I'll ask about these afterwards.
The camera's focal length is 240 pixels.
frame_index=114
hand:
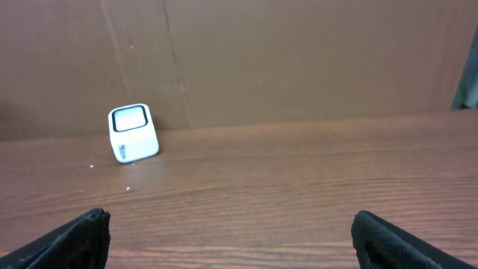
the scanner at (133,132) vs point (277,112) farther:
point (277,112)
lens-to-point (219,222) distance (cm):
33.8
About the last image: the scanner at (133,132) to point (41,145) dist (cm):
34.7
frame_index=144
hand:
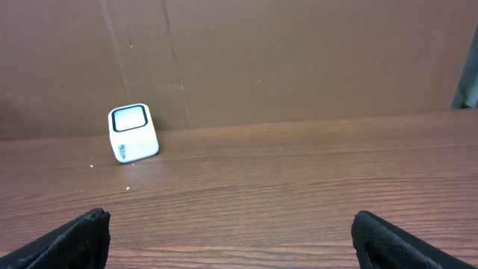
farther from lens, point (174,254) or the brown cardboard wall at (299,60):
brown cardboard wall at (299,60)
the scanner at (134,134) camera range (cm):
50.0
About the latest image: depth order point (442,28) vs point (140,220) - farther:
point (442,28)
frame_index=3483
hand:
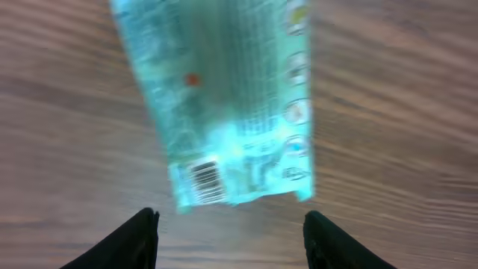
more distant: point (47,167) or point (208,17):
point (47,167)
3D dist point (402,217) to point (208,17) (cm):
17.7
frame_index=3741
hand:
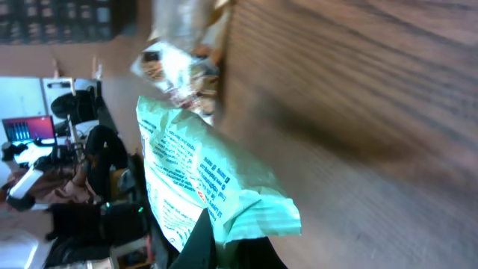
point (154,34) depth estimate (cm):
27.1
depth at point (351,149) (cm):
13.9
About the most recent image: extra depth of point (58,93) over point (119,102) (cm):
288.1
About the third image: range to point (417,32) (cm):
12.0
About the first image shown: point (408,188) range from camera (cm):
36.0
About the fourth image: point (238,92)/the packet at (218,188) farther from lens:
point (238,92)
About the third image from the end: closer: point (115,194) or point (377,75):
point (115,194)
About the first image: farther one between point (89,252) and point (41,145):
point (41,145)
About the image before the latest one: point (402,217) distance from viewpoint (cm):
16.5
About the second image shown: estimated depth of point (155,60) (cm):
57.9
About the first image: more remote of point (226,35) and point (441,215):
point (226,35)
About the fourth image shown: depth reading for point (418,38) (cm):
10.7
